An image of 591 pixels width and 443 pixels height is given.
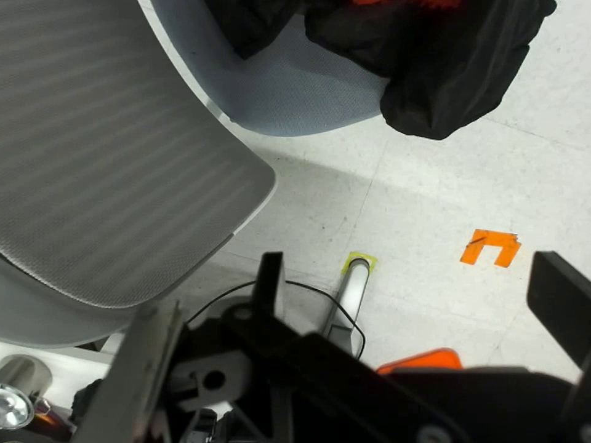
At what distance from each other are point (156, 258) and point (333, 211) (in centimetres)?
93.6

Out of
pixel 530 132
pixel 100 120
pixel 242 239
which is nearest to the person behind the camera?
pixel 100 120

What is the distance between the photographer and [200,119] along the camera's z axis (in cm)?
59.5

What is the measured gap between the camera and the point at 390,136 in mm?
1213

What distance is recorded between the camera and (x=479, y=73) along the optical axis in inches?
16.42

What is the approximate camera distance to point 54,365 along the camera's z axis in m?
0.80

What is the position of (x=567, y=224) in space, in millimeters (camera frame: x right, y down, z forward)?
(809, 10, 1288)

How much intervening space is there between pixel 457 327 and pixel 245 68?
3.808ft

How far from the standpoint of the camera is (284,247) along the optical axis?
1375 mm

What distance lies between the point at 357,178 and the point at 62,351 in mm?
814

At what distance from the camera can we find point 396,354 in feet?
5.00

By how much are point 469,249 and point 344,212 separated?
0.40m

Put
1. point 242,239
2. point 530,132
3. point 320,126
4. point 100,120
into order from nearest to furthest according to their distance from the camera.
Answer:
point 100,120 → point 320,126 → point 530,132 → point 242,239

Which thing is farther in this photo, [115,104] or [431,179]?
[431,179]

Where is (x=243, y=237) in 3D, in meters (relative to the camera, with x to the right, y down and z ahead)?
(-0.154, 0.049, 1.369)

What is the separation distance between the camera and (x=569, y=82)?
112.7 centimetres

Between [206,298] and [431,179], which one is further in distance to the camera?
[206,298]

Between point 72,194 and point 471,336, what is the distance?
1.39m

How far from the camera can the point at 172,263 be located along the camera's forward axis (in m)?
0.41

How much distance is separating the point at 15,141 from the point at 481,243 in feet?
4.08

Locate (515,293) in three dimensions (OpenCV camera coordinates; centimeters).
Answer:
(70.4, 23.2, 139.6)

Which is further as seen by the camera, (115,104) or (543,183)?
(543,183)

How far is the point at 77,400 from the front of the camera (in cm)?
80.6
